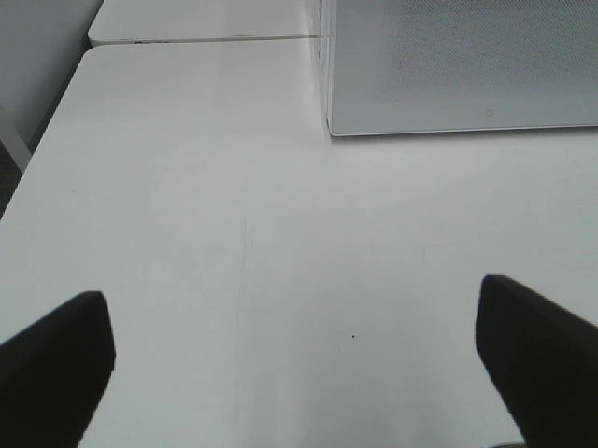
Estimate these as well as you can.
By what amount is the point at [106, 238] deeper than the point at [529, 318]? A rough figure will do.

Roughly 36 centimetres farther from the camera.

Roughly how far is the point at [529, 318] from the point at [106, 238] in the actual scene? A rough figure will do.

The distance is about 44 centimetres.

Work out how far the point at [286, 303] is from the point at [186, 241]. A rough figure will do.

Approximately 12 centimetres.

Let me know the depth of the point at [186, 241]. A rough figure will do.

46 centimetres from the camera.

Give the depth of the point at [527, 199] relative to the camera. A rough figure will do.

Around 48 centimetres.

